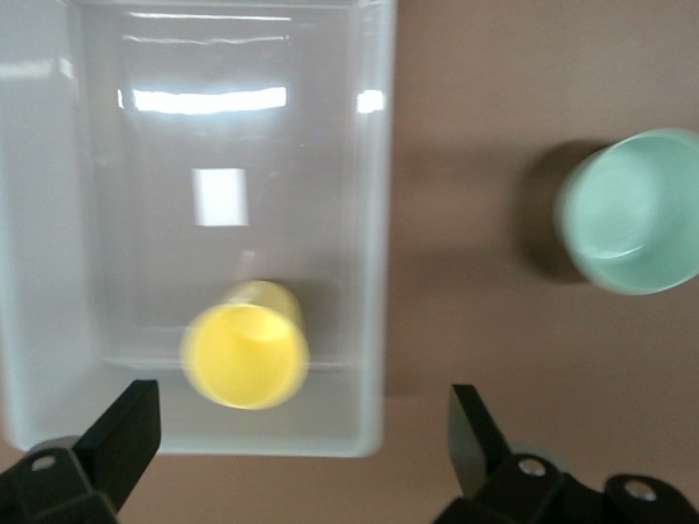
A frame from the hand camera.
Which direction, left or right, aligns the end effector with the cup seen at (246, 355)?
Left!

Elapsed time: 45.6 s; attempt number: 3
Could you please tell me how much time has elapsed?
The elapsed time is 45.6 s.

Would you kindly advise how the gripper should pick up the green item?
Grip it gently by the rim

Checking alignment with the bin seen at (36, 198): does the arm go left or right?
Left, I think.

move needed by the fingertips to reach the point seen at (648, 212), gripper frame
The point seen at (648, 212) is 10.5 inches right, 2.1 inches up and 9.5 inches forward.

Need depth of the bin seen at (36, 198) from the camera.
About 13.2 inches from the camera.

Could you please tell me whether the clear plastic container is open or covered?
Open, with no lid

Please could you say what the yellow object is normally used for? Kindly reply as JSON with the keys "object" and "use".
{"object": "yellow cup", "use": "holding drinks"}

